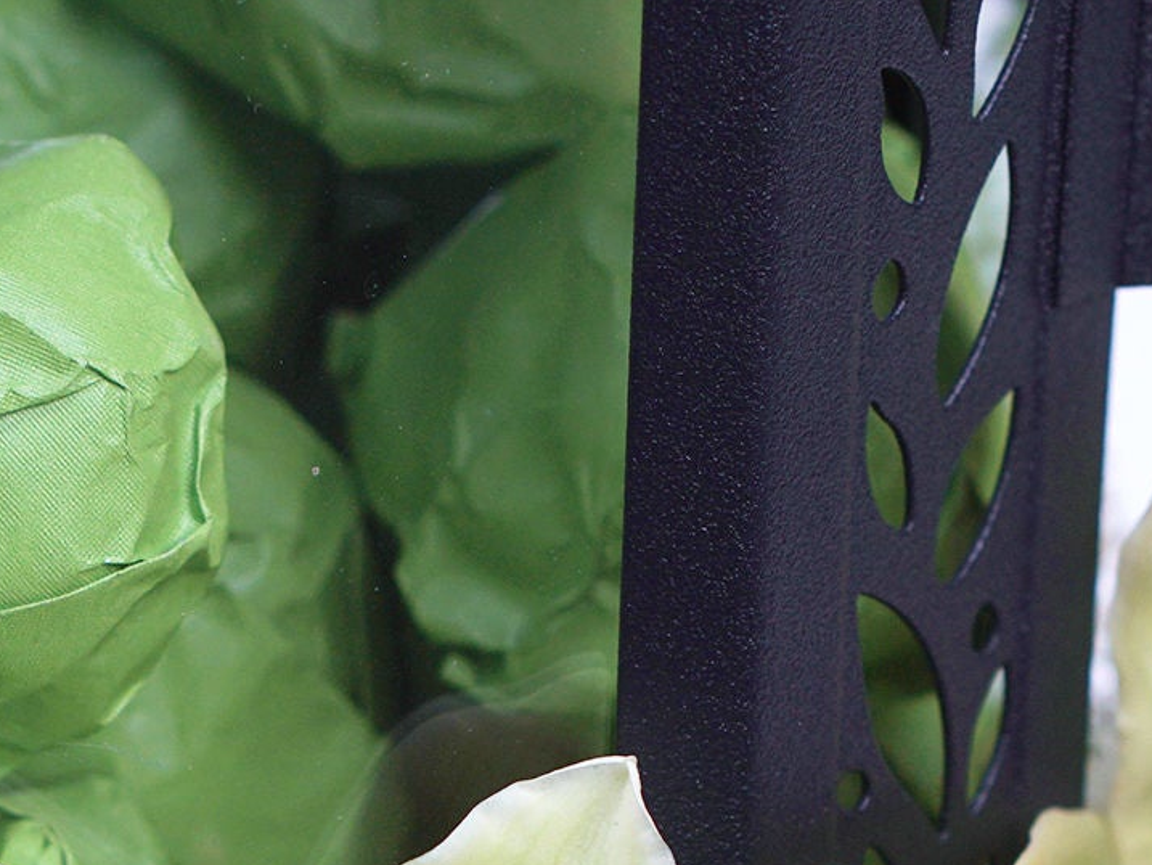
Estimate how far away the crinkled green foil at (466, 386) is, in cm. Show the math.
Endpoints: (627, 118), (602, 733)
True size ~ 4.5 cm
Size in the image = sqrt((627 - 602)**2 + (733 - 118)**2) = 616 px
Focal length ~ 6660 px
Distance from the camera = focal length * true size / size in the image = 6660 * 4.5 / 616 = 48.7 cm
